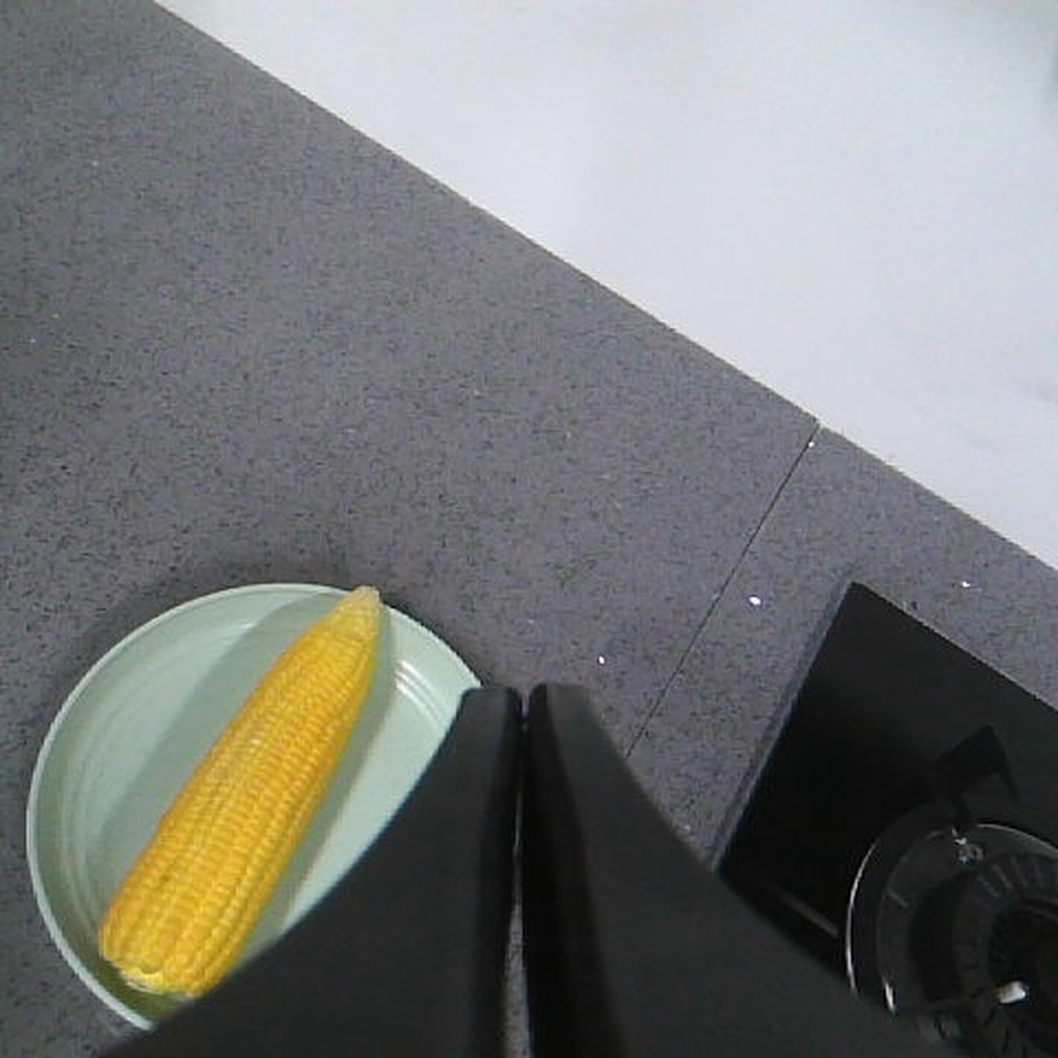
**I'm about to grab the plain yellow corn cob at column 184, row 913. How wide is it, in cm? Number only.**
4.8

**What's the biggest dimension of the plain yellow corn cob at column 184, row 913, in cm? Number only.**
18.5

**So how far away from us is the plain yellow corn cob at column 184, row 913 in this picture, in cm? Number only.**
39.8

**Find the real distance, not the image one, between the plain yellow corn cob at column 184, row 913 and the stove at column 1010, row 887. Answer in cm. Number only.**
36.0

